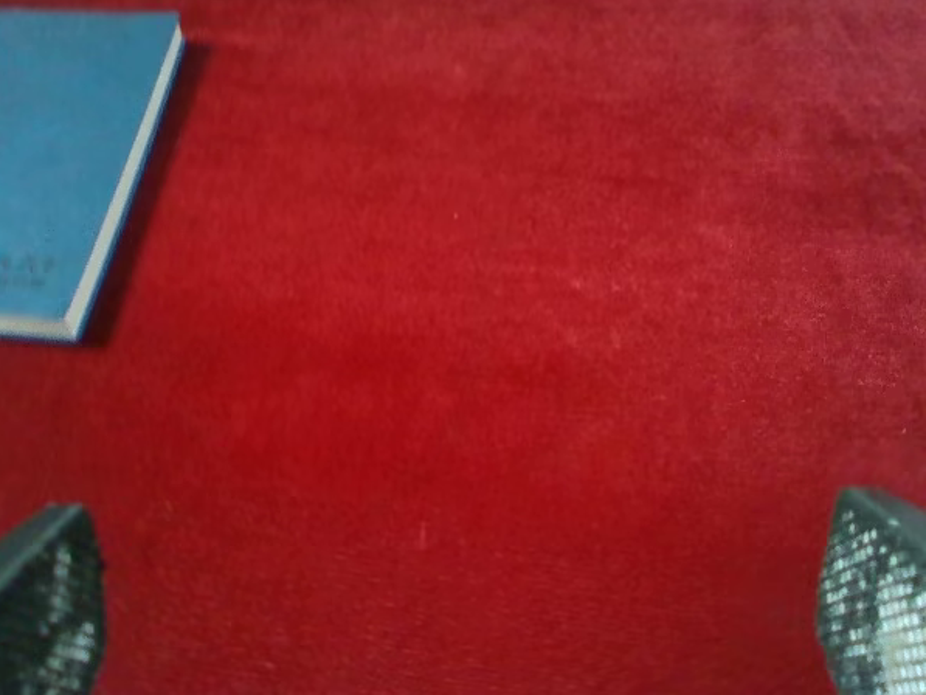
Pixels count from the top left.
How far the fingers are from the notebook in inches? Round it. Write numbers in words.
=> Sixteen inches
